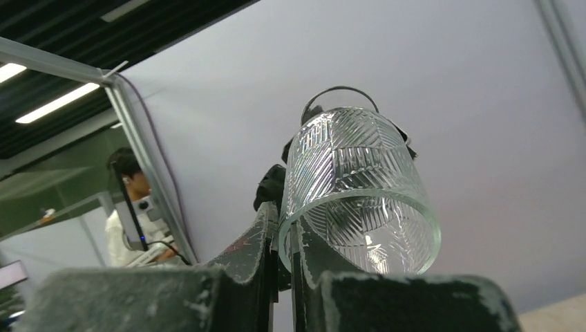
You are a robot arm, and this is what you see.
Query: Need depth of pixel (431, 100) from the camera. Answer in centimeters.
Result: Its depth is about 70.1 centimeters.
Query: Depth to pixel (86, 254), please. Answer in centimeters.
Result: Around 337.3 centimeters.
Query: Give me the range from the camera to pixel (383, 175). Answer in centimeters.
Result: Its depth is about 12.4 centimeters.
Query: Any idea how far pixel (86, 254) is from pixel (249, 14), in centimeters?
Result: About 373.3 centimeters, straight-line.
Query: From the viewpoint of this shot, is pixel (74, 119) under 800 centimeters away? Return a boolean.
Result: true
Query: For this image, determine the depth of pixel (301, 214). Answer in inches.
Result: The camera is 4.8 inches from pixel (301, 214).
